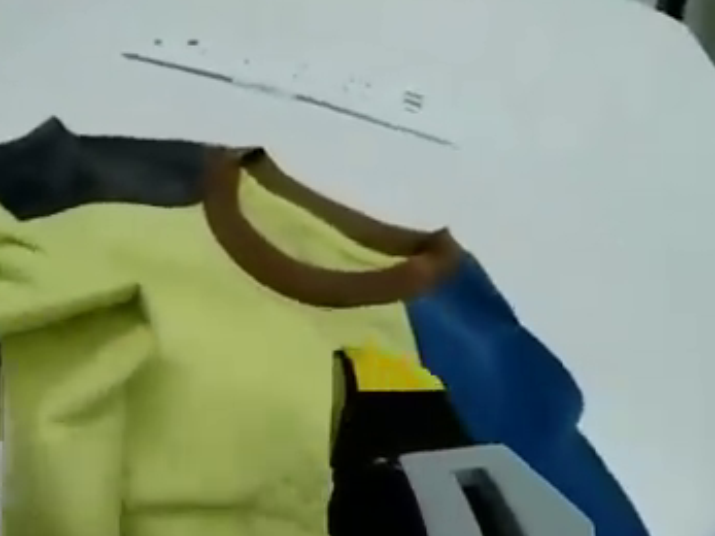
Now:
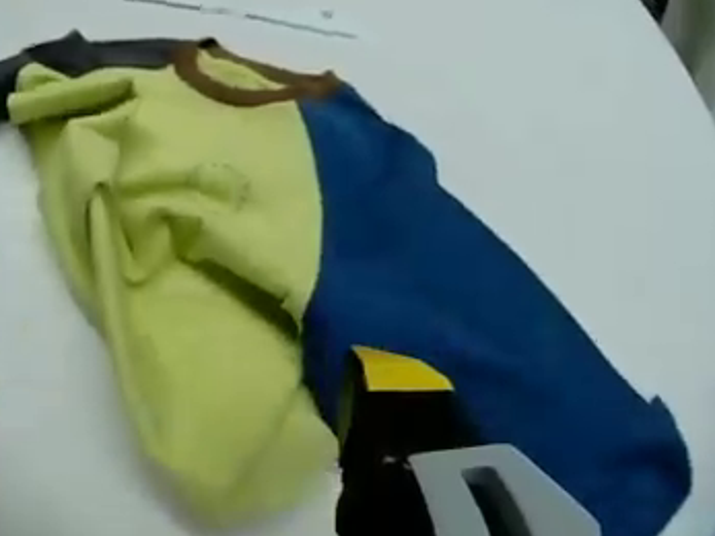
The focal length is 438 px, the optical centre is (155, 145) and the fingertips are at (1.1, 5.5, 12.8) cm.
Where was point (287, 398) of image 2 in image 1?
out of view
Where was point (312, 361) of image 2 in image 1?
out of view
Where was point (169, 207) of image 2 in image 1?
out of view
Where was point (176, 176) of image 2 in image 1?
[223, 499]
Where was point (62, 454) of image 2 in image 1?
out of view
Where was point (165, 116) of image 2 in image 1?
[195, 332]
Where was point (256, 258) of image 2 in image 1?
out of view
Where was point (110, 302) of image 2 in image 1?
out of view
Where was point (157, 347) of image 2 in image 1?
out of view
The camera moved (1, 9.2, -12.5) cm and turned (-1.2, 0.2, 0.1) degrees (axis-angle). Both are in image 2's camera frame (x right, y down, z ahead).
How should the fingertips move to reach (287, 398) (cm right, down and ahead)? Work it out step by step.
Match in image 1: out of view, so can't triangulate
Depth ~ 13.9 cm
Right of the camera ~ 4.9 cm
Down from the camera ~ 9.5 cm
From the fingertips = (right, down, depth) - fingertips = (4.9, 9.5, 13.9) - (1.1, 5.5, 12.8) = (3.8, 4.0, 1.1) cm
Between the fingers? no
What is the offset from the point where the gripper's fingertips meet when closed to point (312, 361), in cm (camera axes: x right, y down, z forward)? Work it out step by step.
Match in image 1: out of view, so can't triangulate
Depth ~ 14.9 cm
Right of the camera ~ 6.1 cm
Down from the camera ~ 8.5 cm
From the fingertips = (right, down, depth) - fingertips = (6.1, 8.5, 14.9) - (1.1, 5.5, 12.8) = (5.0, 3.0, 2.1) cm
Between the fingers? no
